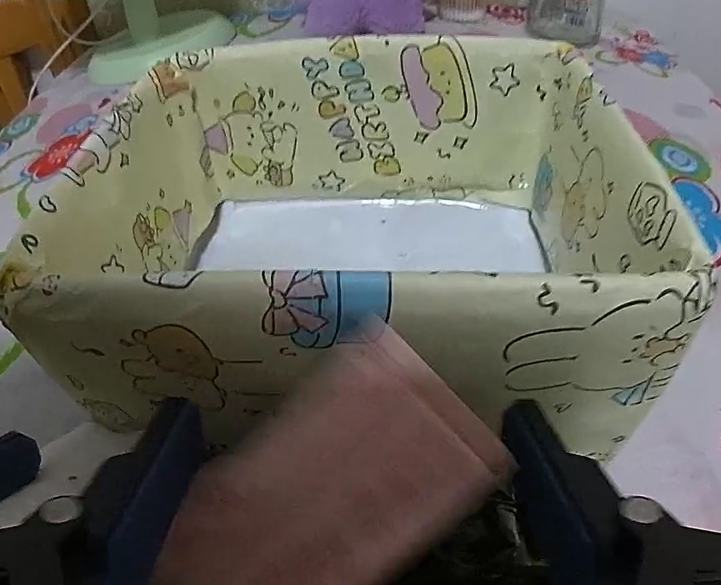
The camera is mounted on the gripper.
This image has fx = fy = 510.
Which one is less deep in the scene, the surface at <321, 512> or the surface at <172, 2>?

Of the surface at <321, 512> and the surface at <172, 2>, nearest the camera position is the surface at <321, 512>.

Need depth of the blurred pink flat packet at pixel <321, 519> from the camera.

The blurred pink flat packet at pixel <321, 519> has a depth from the camera of 94 millimeters.

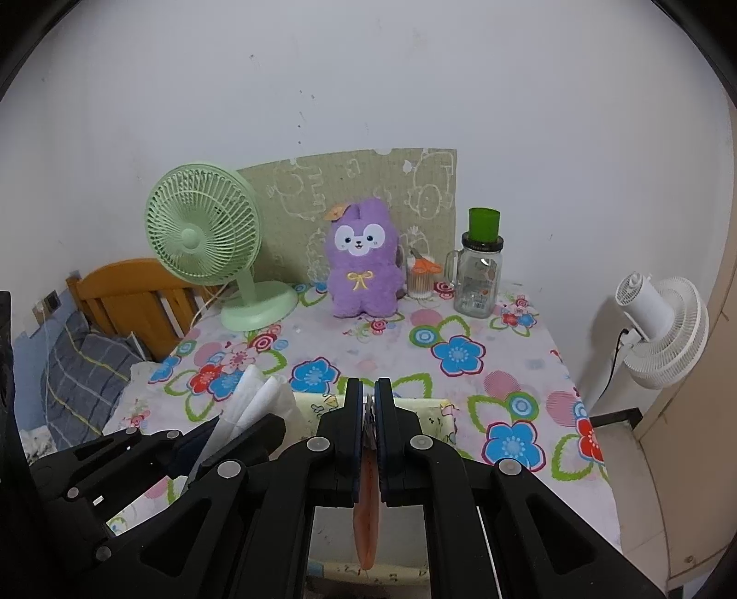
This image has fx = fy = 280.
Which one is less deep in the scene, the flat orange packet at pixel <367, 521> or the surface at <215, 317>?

Of the flat orange packet at pixel <367, 521> and the surface at <215, 317>, nearest the camera position is the flat orange packet at pixel <367, 521>.

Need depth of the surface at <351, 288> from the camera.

The surface at <351, 288> has a depth from the camera of 485 millimeters.

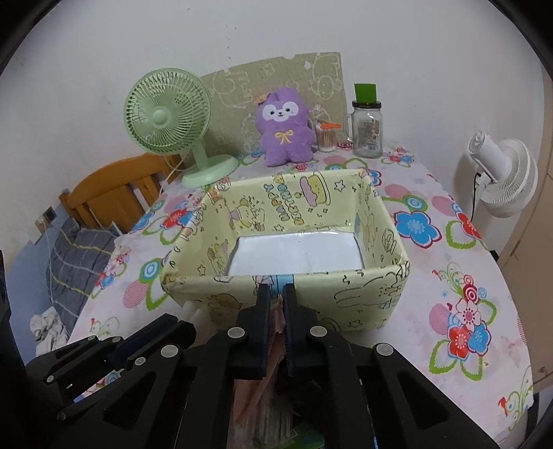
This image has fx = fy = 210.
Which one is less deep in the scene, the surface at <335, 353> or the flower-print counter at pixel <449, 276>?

Of the surface at <335, 353> and the flower-print counter at pixel <449, 276>, nearest the camera position is the surface at <335, 353>.

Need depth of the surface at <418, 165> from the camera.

The surface at <418, 165> has a depth from the camera of 405 millimeters.

